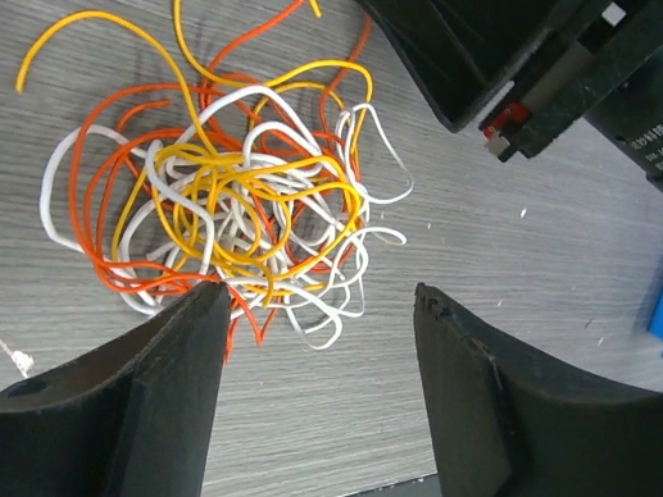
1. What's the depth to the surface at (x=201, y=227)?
approx. 19.5 cm
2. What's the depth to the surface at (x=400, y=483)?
approx. 33.5 cm
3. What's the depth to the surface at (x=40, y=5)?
approx. 15.4 cm
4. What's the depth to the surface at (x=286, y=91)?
approx. 20.7 cm
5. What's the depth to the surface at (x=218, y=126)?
approx. 19.4 cm
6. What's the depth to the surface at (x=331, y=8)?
approx. 20.6 cm
